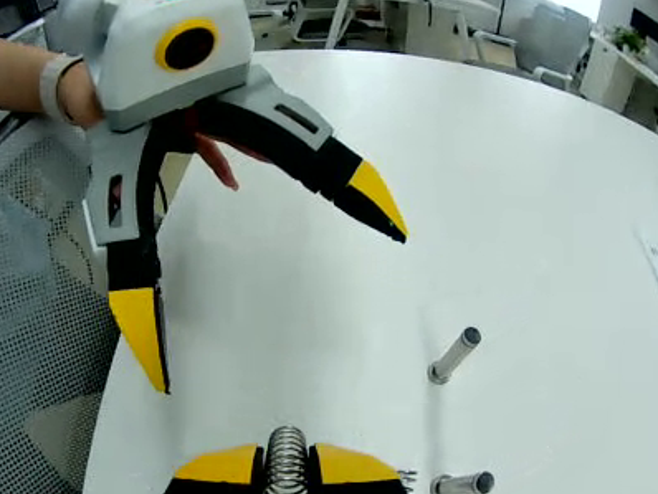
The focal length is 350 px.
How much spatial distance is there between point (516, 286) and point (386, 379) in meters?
0.148

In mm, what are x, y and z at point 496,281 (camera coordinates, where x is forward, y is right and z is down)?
(277, 146, 27)

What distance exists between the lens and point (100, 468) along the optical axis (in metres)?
0.161

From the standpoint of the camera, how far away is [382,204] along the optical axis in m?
0.193

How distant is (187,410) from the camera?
0.198 m

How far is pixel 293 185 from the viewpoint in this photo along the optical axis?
13.43 inches

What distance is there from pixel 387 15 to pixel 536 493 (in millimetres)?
3518

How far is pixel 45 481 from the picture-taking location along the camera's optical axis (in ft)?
0.510

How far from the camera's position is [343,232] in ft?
0.997

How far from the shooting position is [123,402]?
0.641 ft

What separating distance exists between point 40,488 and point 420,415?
29.5cm

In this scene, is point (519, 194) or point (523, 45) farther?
point (523, 45)

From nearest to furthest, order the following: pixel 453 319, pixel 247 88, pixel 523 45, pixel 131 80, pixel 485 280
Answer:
pixel 131 80 → pixel 247 88 → pixel 453 319 → pixel 485 280 → pixel 523 45

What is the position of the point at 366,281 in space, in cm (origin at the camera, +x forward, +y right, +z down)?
(27.1, 2.9, 2.7)

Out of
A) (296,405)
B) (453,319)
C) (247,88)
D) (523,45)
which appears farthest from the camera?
(523,45)

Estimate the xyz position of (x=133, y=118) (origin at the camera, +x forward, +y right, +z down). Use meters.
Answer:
(0.136, -0.088, -0.063)

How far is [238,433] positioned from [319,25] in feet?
7.627

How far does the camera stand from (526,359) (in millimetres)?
231

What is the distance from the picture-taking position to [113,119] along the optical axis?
0.427 feet

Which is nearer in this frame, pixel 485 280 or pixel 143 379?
pixel 143 379

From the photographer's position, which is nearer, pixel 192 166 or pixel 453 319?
pixel 453 319

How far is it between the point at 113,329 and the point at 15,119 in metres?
0.218

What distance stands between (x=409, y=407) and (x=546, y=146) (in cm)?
44.3
